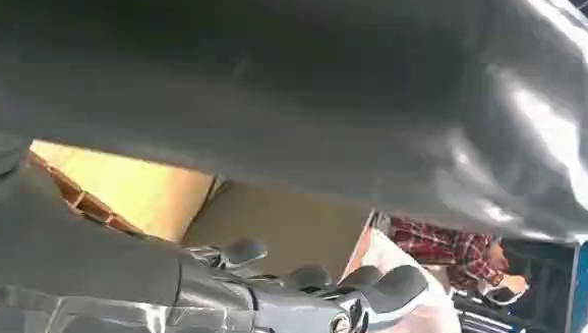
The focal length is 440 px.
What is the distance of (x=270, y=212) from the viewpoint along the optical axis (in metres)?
0.523

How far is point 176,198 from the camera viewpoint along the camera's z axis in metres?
0.546

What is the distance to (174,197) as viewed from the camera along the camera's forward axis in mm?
543

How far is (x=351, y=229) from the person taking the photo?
42.9cm

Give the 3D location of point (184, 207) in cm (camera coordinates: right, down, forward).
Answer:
(-13.7, 5.1, 56.4)

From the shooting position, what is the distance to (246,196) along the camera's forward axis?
0.571 meters

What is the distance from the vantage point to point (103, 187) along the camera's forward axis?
1.437 feet

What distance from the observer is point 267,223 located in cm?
51.0

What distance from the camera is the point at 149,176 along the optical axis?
49.4 cm

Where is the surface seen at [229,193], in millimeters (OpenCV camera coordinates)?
(-85, 37, 593)

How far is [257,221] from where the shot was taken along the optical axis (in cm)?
52.2
